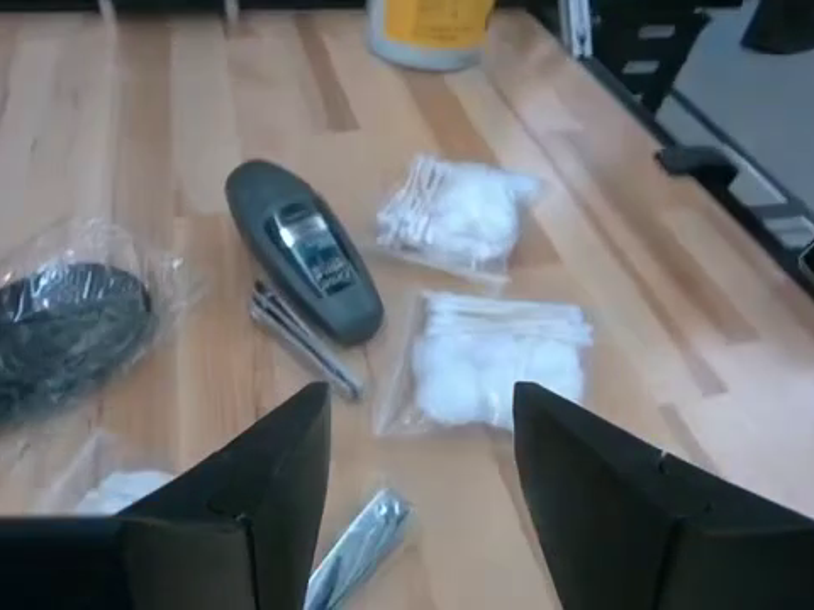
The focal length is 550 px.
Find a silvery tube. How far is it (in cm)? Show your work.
Location: (351, 546)
Edges: (337, 540), (372, 571)
Span in pixels = √((372 − 337)² + (571 − 540)²) = 47 px
Actual span ≈ 1.8 cm
Distance from the camera = focal length × actual span ÷ span in pixels = 550 × 1.8 ÷ 47 = 21.1 cm
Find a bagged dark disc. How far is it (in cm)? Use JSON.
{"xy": [39, 331], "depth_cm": 25.3}
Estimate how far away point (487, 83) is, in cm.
46.8
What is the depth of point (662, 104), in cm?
71.8
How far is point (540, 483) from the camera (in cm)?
9.2
